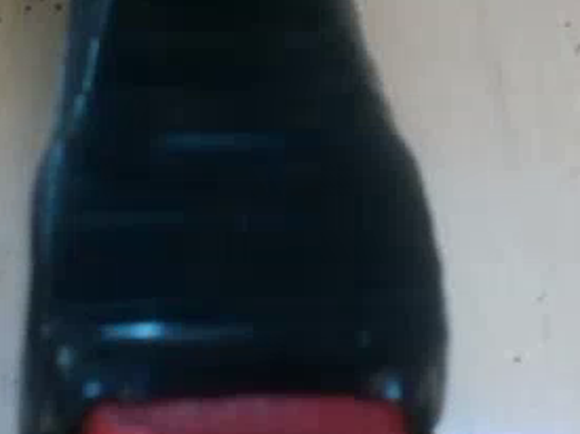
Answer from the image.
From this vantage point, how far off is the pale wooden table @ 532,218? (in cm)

29.6 centimeters.

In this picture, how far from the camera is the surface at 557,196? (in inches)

11.7 inches.

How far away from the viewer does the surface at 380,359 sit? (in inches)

3.6 inches.

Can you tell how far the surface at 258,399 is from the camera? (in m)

0.087 meters.

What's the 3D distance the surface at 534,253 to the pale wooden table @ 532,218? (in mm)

9 millimeters.

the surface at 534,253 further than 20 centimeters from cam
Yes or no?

Yes.

